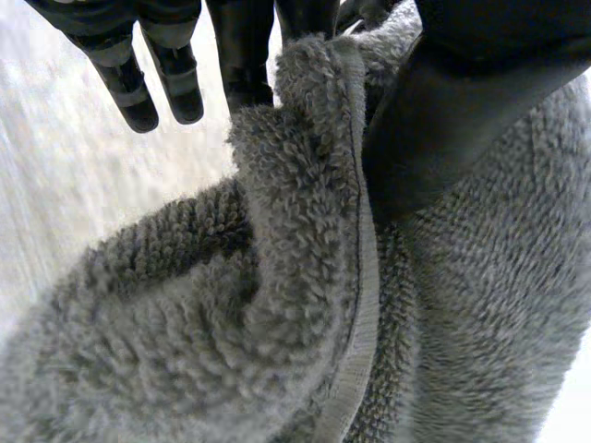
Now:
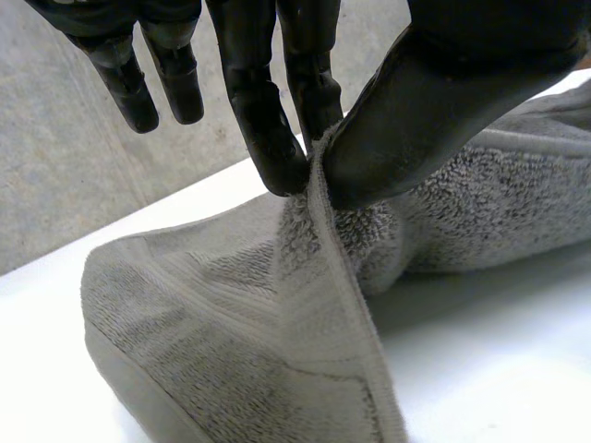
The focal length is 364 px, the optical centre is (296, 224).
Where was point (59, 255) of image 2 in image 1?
out of view
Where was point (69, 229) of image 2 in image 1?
out of view
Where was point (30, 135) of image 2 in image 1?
out of view
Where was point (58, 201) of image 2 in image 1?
out of view
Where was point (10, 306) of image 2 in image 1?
out of view
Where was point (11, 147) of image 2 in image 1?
out of view
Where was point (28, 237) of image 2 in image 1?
out of view
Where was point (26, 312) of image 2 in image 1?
out of view
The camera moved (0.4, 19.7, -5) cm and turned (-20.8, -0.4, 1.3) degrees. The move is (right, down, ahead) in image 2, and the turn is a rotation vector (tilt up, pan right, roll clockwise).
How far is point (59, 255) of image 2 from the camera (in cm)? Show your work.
Match in image 1: out of view, so can't triangulate
Depth by eye ≈ 58.1 cm
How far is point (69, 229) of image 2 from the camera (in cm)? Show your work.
Match in image 1: out of view, so can't triangulate
Depth by eye ≈ 61.8 cm
